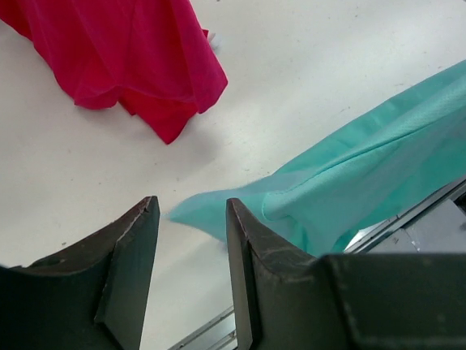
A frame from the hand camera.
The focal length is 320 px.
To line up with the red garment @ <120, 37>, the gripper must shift left.
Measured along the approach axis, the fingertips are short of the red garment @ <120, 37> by 25.9 centimetres.
